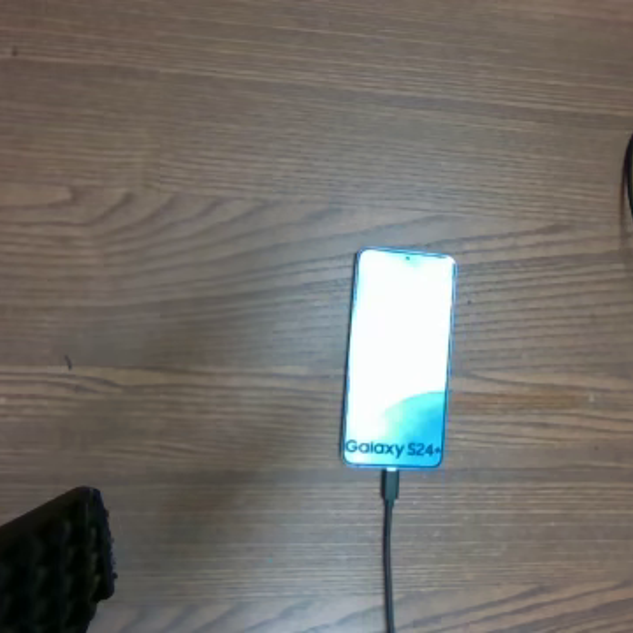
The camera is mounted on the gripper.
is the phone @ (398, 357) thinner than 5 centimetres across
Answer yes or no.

No

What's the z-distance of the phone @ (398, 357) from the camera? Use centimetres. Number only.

42

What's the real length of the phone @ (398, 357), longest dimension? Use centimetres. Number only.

16

